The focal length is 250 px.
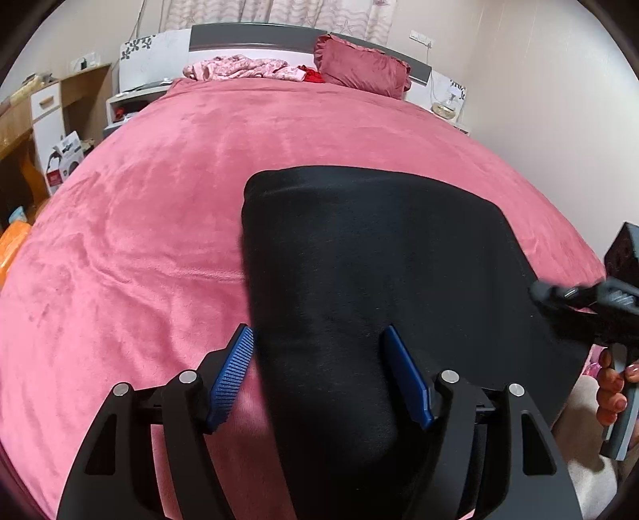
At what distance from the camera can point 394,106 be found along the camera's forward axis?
38.86 inches

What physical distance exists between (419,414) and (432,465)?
0.083 feet

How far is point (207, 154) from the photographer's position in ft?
0.899

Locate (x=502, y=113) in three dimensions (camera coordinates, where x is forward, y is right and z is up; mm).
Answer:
(1281, 1473, 1226)

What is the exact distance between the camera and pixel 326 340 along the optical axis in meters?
0.114

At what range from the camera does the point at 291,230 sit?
0.150m

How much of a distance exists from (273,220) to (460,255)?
135 mm

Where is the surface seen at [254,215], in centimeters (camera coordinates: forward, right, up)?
(16.6, -4.5, 3.5)

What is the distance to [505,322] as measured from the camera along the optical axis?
140 millimetres

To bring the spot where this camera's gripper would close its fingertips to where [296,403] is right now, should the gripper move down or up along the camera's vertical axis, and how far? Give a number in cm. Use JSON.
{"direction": "down", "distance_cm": 2.8}

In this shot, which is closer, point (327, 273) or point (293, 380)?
point (293, 380)

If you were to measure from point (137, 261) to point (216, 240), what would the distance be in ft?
0.244

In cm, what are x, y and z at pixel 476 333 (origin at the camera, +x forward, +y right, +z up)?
(13.2, 10.1, -4.3)

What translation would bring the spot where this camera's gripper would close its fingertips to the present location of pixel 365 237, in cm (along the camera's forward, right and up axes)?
(2.1, 2.9, 5.3)

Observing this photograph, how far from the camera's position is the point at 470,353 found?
0.124 meters

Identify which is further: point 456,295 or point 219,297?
point 219,297

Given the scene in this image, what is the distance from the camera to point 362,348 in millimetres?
112

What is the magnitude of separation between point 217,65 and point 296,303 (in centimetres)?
142.4

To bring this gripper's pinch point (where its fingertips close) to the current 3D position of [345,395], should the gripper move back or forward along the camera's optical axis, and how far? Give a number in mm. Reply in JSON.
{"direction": "back", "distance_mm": 33}

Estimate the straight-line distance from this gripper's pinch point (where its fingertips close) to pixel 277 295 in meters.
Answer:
0.029

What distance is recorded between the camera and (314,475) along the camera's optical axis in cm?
8.0

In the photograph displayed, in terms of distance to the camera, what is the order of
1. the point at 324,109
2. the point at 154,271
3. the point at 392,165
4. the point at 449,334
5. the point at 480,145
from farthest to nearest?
the point at 480,145 → the point at 324,109 → the point at 392,165 → the point at 154,271 → the point at 449,334

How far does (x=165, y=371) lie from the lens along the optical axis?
122 millimetres

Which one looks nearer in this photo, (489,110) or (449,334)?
(449,334)

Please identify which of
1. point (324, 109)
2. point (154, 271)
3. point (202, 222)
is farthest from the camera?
point (324, 109)

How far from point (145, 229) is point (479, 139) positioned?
235.4 cm

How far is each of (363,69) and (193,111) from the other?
1.376 meters
